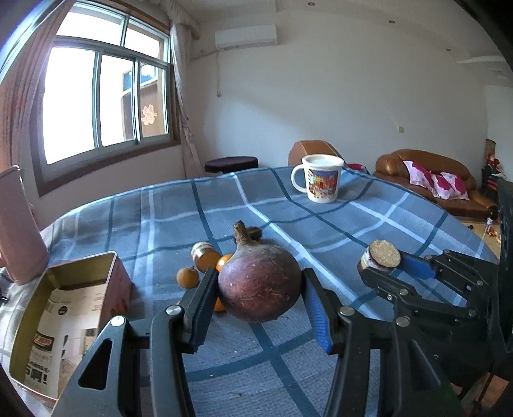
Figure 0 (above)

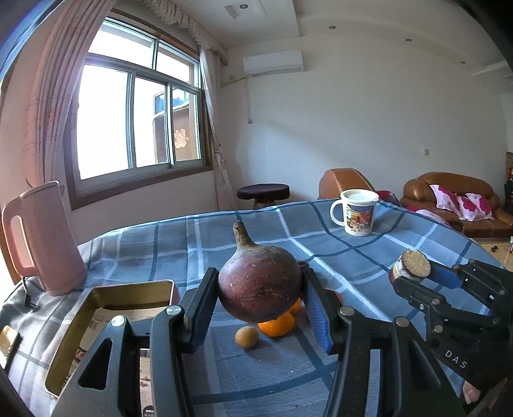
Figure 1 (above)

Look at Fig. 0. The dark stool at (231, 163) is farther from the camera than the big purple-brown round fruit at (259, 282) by 2.01m.
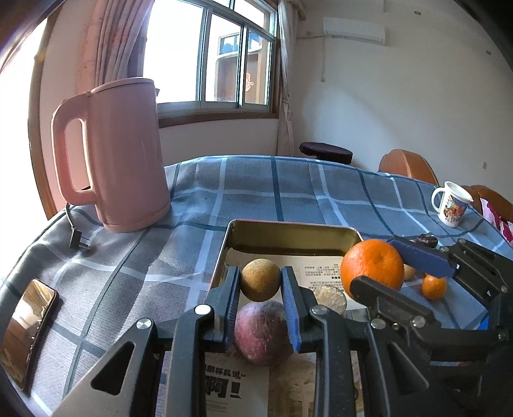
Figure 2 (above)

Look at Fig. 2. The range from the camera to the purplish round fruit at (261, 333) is 0.11m.
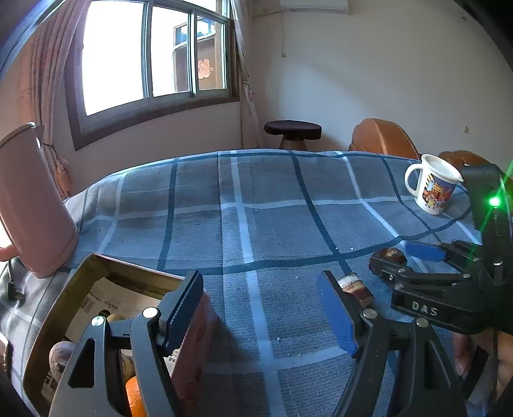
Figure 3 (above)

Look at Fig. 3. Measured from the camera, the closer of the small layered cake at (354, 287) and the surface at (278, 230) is the small layered cake at (354, 287).
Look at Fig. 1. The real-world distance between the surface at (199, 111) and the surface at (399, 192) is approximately 2.87m.
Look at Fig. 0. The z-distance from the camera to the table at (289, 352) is 0.14m.
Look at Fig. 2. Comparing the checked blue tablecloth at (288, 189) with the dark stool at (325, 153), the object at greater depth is the dark stool.
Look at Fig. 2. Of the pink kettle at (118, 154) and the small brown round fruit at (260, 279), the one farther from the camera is the pink kettle.
